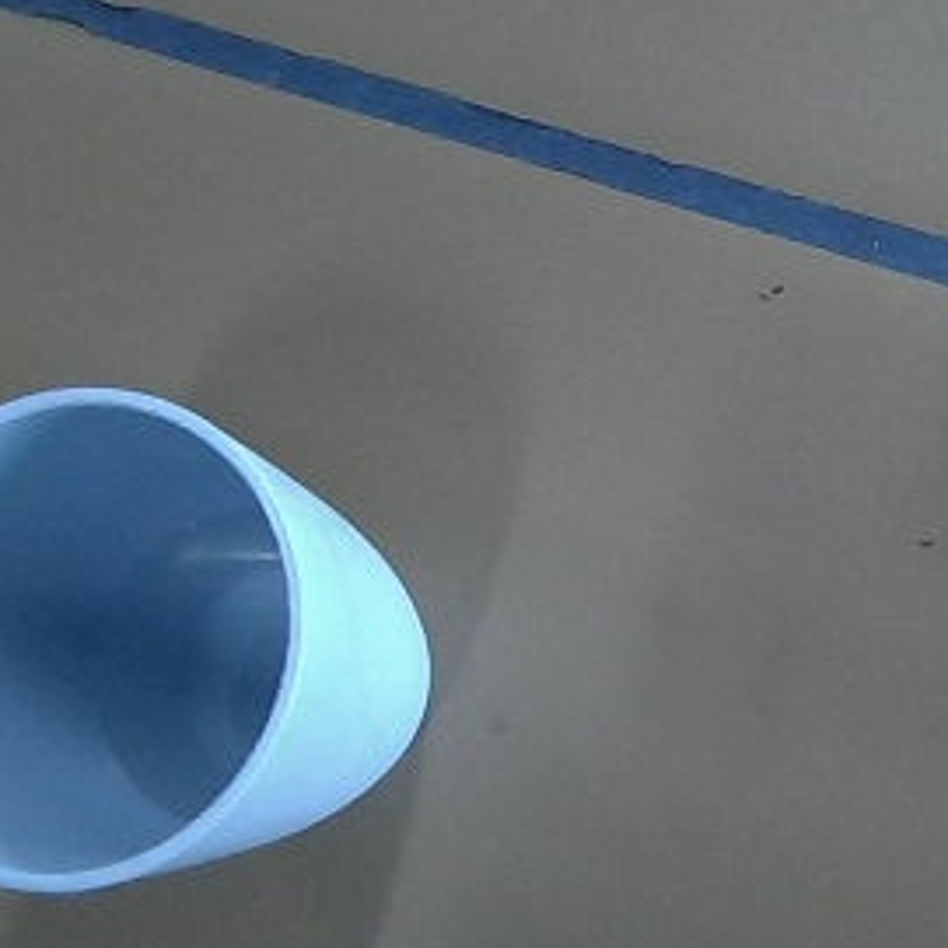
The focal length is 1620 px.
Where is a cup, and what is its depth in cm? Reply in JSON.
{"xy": [127, 662], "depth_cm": 32.8}
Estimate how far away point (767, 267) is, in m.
0.353
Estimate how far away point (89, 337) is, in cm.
37.2
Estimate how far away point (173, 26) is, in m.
0.381
